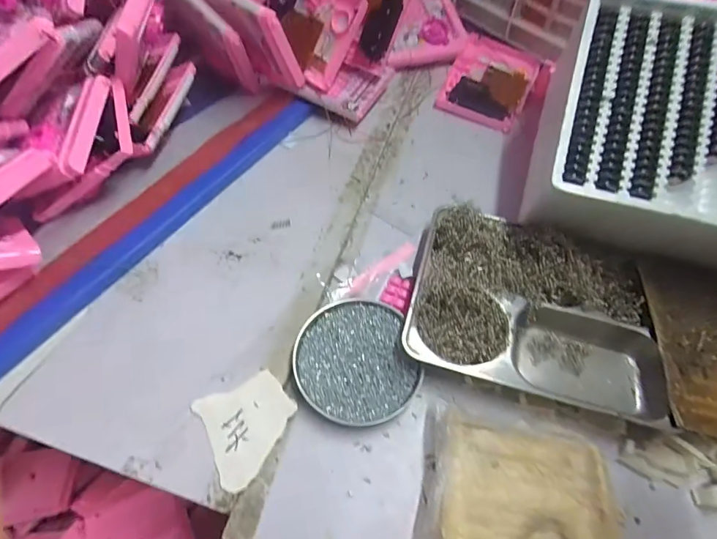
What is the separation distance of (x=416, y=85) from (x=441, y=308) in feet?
1.503

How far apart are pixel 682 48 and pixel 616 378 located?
36.1cm

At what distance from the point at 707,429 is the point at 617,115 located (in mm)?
322

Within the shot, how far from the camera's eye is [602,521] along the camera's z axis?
360mm

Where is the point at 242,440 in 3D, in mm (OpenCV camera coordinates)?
(-114, 167, 407)

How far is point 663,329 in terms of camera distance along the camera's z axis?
44.2 centimetres

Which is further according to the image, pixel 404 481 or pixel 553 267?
pixel 553 267

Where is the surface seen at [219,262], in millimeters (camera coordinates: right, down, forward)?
(-174, -9, 521)

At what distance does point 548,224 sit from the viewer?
0.496 metres

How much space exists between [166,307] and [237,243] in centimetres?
11.4

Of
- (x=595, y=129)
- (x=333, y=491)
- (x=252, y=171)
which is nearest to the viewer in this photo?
(x=333, y=491)

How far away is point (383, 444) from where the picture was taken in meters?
0.415

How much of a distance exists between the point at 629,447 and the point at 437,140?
475 millimetres

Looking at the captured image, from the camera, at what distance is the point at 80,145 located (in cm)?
46.2

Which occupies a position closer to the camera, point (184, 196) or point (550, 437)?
point (550, 437)

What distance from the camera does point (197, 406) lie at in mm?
424

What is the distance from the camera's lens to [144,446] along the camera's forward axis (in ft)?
1.331

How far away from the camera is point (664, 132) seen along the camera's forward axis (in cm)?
43.4

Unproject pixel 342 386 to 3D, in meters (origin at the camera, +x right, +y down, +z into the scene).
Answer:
(-0.017, 0.123, 0.438)

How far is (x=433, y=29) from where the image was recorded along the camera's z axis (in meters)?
0.725

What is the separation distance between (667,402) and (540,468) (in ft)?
0.485

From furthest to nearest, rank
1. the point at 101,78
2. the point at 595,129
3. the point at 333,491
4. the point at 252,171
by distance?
the point at 252,171 → the point at 101,78 → the point at 595,129 → the point at 333,491

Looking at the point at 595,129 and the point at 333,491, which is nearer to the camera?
the point at 333,491
